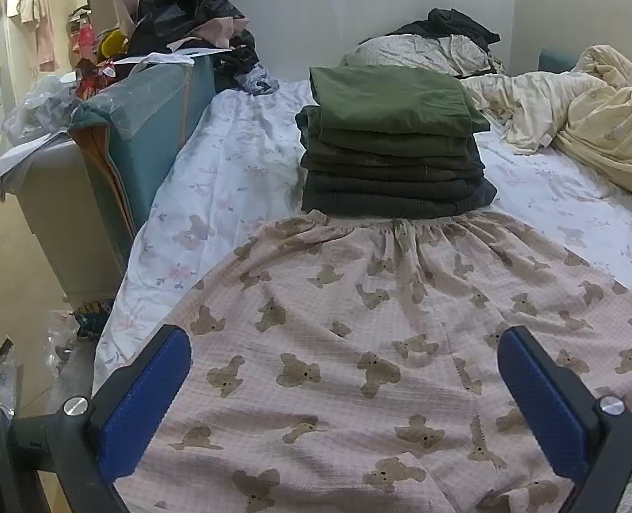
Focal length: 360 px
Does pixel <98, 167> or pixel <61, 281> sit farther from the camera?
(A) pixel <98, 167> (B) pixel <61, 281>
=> B
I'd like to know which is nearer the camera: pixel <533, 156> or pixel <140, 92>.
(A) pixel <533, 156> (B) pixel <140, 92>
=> B
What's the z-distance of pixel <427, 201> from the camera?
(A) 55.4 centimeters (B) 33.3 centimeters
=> A
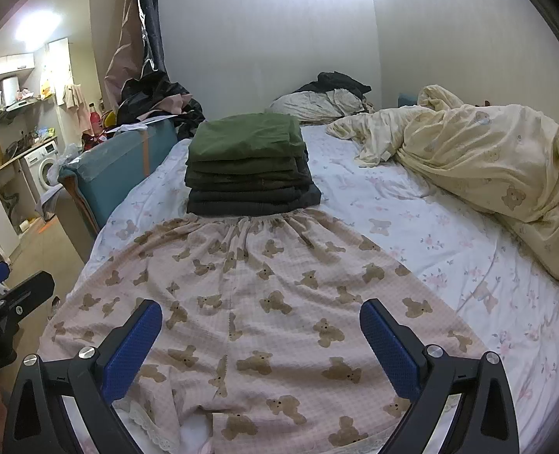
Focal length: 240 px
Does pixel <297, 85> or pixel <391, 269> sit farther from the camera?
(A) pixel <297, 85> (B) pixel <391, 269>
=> A
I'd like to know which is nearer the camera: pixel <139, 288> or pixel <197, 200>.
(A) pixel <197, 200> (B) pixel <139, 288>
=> B
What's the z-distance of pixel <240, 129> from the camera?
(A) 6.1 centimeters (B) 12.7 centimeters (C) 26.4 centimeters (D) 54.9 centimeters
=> D
